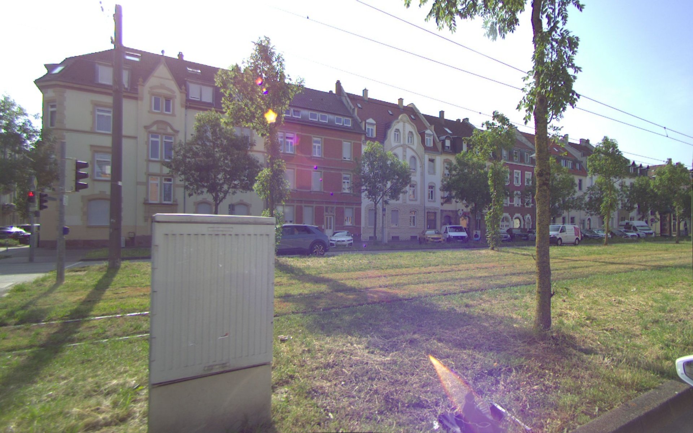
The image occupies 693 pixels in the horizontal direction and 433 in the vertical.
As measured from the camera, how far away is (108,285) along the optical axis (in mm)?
8674

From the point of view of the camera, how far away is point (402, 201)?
43271 millimetres

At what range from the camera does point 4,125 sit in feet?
59.6

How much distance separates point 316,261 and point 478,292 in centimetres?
699

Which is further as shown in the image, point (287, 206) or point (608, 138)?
point (287, 206)

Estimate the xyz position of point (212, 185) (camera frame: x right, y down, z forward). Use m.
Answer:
(-9.44, -2.23, 24.57)

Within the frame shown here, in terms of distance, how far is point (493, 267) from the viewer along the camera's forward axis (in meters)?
12.3

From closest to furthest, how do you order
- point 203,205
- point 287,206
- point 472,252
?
point 472,252
point 203,205
point 287,206

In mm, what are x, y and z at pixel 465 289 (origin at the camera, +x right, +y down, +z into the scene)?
(2662, 1564, 8148)

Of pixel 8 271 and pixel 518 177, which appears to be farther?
pixel 518 177

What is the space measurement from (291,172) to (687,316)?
33.3m

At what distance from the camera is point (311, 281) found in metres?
9.27

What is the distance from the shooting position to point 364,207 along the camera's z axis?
40.7 metres

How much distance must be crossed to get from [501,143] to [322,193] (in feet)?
69.4

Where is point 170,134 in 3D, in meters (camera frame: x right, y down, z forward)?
(-15.41, -7.05, 30.63)

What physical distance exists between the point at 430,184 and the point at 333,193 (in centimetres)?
1464

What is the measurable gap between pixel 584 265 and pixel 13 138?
29924 millimetres

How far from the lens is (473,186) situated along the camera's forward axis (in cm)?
3790

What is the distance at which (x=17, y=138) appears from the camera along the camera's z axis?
1954cm

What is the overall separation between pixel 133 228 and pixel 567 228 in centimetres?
3885

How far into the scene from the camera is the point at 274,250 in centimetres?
254

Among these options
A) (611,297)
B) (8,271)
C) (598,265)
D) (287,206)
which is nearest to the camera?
(611,297)

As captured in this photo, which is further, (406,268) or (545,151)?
(406,268)
